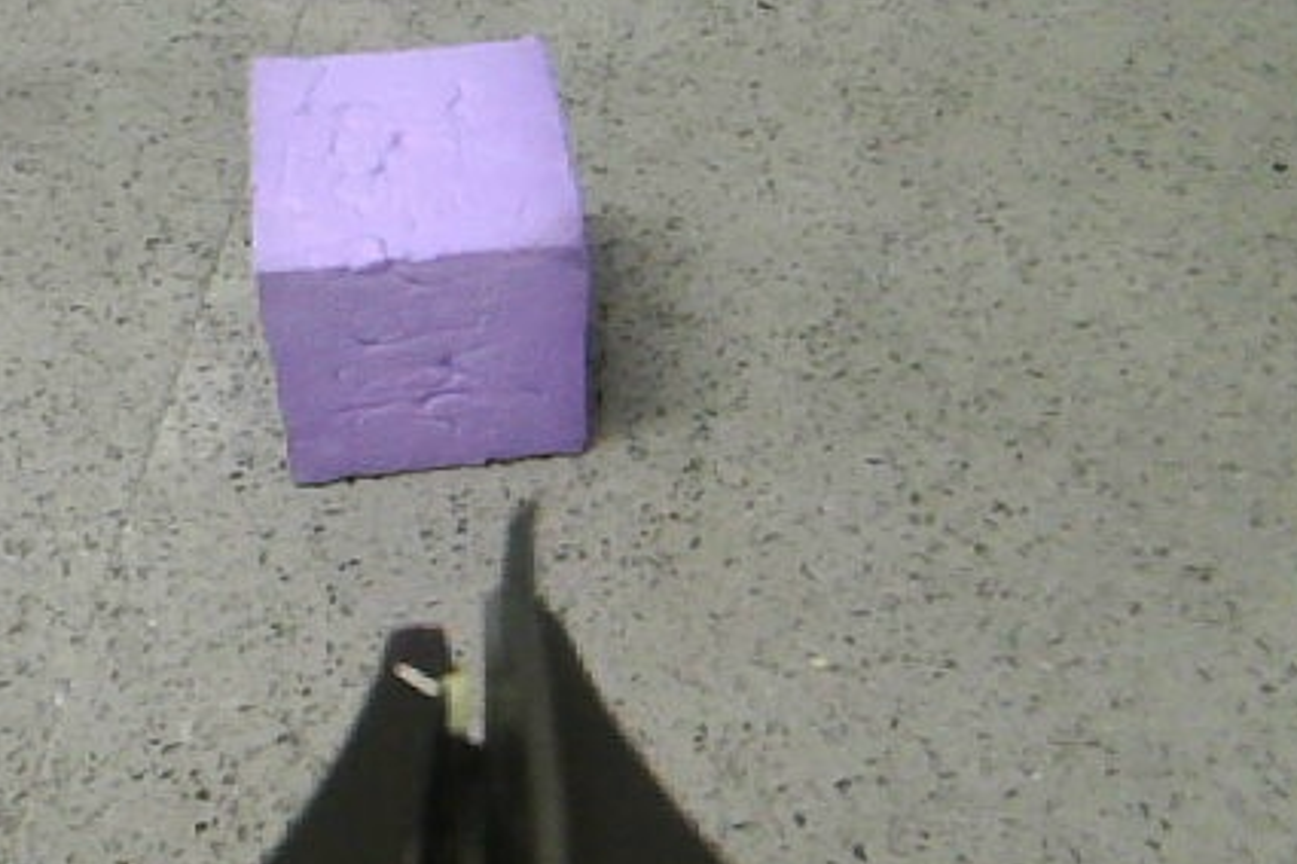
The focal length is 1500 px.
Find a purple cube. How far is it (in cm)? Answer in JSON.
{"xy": [416, 209], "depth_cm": 26.3}
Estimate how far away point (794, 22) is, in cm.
39.1
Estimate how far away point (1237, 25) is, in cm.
38.0
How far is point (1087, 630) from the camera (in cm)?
26.6
